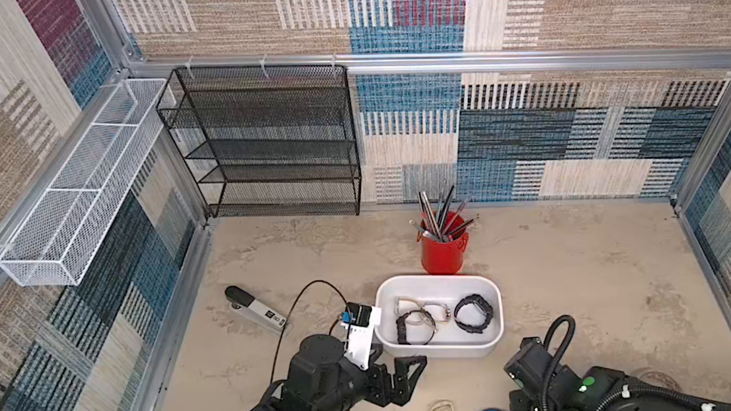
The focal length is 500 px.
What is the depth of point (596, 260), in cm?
113.2
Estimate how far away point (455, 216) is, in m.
1.052
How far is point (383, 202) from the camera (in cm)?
126.1
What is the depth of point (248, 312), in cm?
99.8
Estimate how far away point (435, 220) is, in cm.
105.6
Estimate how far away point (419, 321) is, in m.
1.007
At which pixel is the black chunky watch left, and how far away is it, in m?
(401, 326), 0.962 m
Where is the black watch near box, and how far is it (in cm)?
(476, 298), 100.4 cm
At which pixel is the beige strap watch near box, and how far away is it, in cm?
(445, 312), 101.0 cm
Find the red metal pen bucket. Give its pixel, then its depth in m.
(445, 254), 1.096 m
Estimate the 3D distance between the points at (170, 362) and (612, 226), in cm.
101.7
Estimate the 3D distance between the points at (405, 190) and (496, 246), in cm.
26.9
